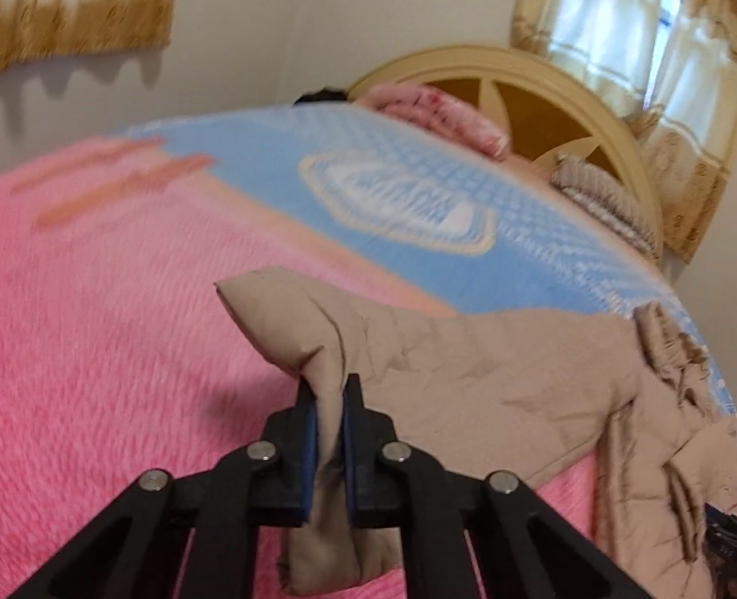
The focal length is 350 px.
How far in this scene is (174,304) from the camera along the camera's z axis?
0.216 m

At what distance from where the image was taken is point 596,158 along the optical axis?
1.373m

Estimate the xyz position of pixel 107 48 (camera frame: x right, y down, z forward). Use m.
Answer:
(-0.877, -0.888, 0.707)

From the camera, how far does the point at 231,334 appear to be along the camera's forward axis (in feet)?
0.717

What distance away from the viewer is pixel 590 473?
0.219m

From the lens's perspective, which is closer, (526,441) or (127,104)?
(526,441)

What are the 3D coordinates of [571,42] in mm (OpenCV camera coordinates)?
(1084, -1279, 1179)

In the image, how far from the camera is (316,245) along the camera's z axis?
13.33 inches

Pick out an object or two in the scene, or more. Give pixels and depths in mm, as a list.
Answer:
- jacket [510,395]: 235 mm
- pink bedspread [53,361]: 143 mm
- blue patterned sheet [396,189]: 539 mm

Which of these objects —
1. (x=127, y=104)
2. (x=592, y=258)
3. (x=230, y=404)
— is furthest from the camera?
(x=127, y=104)

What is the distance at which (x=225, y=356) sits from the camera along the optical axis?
0.204 m

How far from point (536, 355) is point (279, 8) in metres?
2.039

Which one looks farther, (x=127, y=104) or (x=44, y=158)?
(x=127, y=104)

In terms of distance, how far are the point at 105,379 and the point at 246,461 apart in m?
0.151

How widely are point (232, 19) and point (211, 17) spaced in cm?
13.1

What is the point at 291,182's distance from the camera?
1.431 feet

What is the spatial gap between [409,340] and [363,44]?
193.5 cm

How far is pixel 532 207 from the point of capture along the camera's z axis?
0.821 metres
